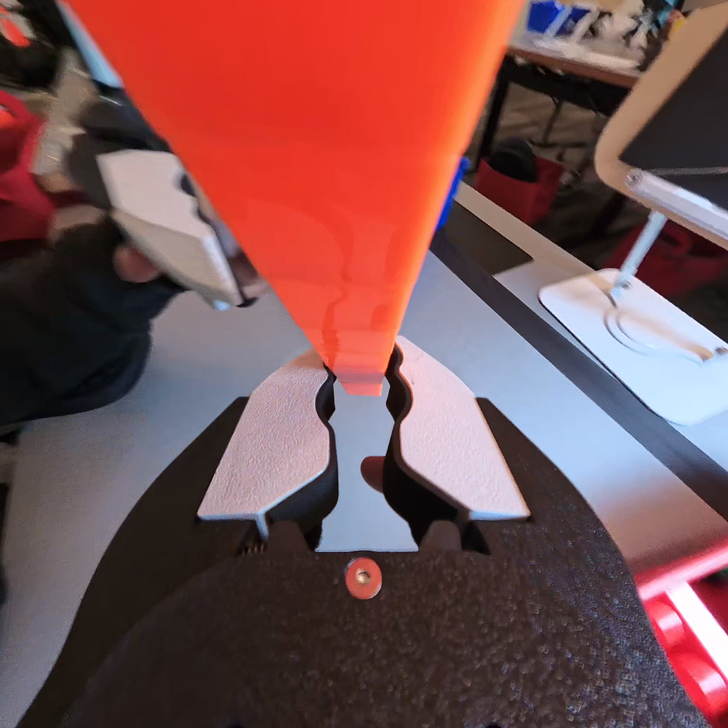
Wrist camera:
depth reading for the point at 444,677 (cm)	4.0
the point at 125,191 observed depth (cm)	11.1
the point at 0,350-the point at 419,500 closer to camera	point at 419,500
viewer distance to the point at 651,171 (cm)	29.7
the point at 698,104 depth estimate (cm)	27.3
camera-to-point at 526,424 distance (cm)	32.3
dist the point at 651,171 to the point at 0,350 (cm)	60.1
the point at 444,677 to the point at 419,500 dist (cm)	3.0
